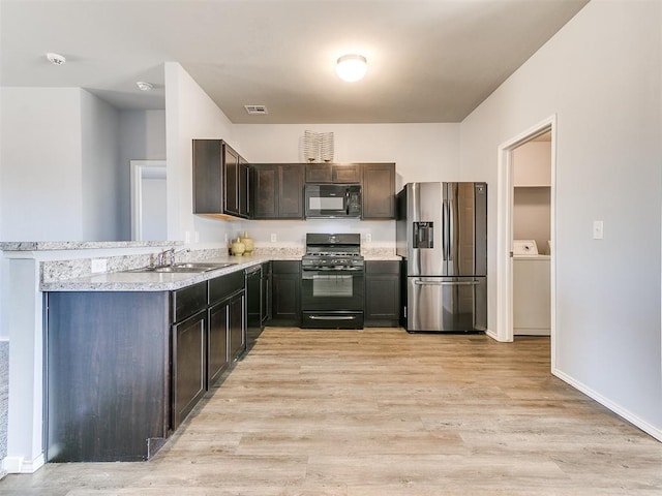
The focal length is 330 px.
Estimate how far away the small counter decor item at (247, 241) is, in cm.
425.8
